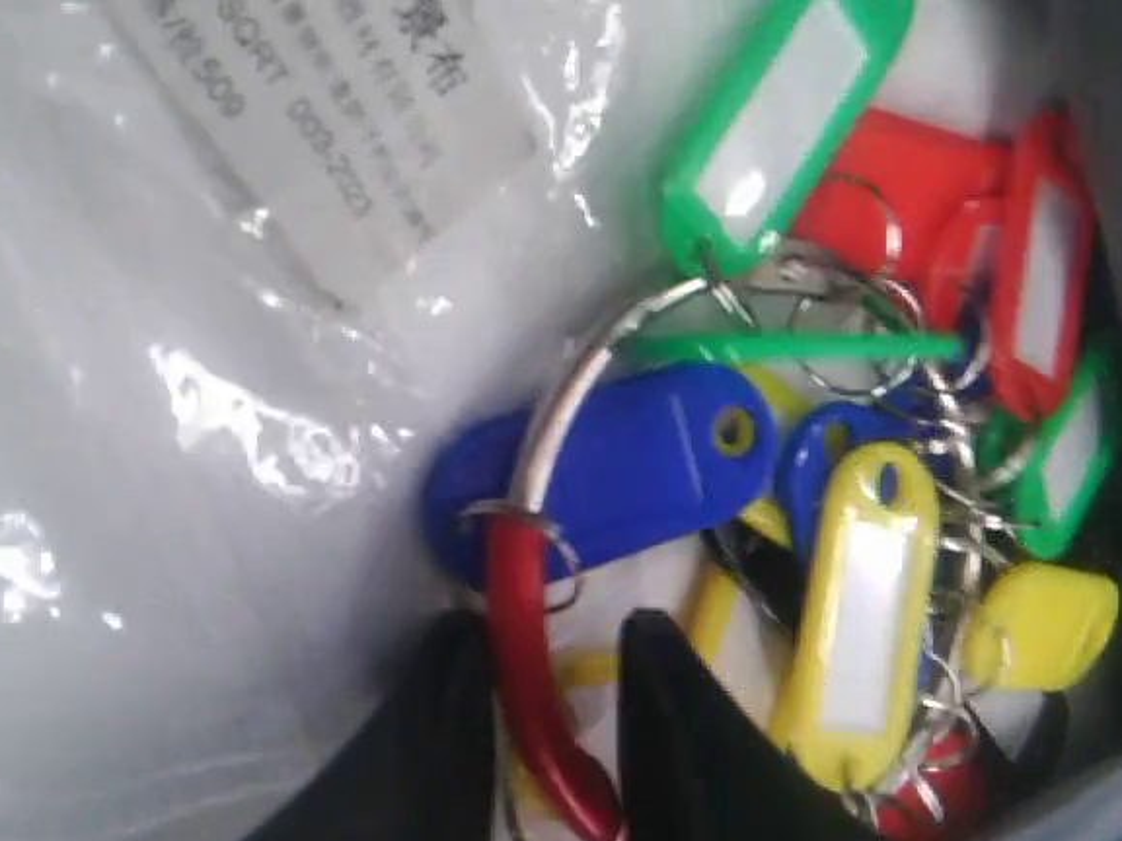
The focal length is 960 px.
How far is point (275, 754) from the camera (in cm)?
10.6
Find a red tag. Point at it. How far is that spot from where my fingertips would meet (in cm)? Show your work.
Where the fingertips would meet: pixel (553, 679), depth ~ 12.0 cm
Red tag: pixel (1052, 224), depth ~ 13.5 cm
Ahead = object depth - fingertip depth = 13.5 - 12.0 = 1.5 cm
Right of the fingertips ~ 7.0 cm
Down from the fingertips ~ -6.0 cm
Total distance = sqrt(ahead**2 + right**2 + down**2) = sqrt(1.5**2 + 7.0**2 + (-6.0)**2) = 9.3 cm
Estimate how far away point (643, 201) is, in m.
0.119
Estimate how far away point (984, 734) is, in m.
0.153
